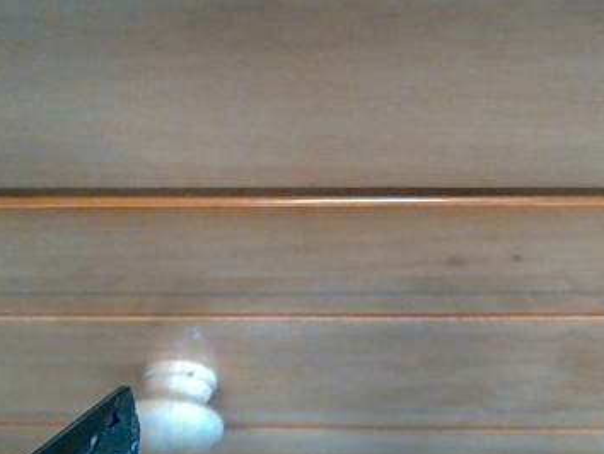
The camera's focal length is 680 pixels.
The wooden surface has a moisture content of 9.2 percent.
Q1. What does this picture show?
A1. It shows a close view of a brown wooden surface with horizontal seams, a pale rounded knob near the bottom left, and a dark object poking in at the lower edge.

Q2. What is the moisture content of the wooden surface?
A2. The moisture content of the wooden surface is 9.2 percent.

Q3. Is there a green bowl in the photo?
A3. No, there is no green bowl in the photo.

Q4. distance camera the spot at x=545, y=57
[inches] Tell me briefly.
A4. The spot at x=545, y=57 has a depth from the camera of 3.4 in.

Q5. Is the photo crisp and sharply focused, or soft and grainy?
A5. The photo is soft and grainy.

